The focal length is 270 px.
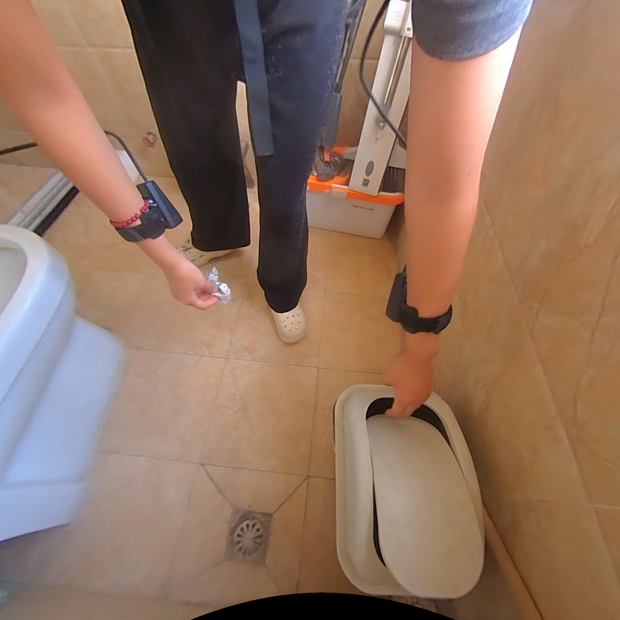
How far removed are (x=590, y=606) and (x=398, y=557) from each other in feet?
0.601

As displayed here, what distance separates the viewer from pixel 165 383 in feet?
2.769

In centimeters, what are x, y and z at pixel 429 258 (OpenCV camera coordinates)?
(12.4, -5.4, 27.6)

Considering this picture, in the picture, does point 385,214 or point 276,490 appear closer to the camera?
point 276,490

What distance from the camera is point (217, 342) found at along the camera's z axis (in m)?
0.908

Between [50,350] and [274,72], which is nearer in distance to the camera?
[274,72]

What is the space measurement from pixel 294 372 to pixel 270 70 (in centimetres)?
72.2

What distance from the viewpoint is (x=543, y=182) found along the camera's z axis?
37.7 cm

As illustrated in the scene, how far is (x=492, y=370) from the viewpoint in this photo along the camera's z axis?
0.454 meters

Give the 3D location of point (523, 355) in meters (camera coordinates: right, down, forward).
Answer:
(0.312, 0.066, 0.389)

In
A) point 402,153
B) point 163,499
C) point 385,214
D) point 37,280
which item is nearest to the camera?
point 37,280

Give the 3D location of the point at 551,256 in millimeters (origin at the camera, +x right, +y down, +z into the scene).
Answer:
(319, -70, 352)

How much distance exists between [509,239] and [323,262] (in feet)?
2.358

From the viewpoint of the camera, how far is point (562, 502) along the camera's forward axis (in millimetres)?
309

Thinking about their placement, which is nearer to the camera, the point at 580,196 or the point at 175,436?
the point at 580,196

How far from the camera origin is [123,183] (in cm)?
33.1

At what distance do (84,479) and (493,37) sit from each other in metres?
1.054

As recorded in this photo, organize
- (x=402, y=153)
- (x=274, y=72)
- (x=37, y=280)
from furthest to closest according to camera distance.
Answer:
(x=402, y=153) > (x=37, y=280) > (x=274, y=72)

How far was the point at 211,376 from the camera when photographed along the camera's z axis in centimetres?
85.0

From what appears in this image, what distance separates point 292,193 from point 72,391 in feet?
2.419

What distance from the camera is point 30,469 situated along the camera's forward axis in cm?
56.4

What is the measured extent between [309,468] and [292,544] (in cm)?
16.2

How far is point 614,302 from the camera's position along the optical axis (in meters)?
0.272
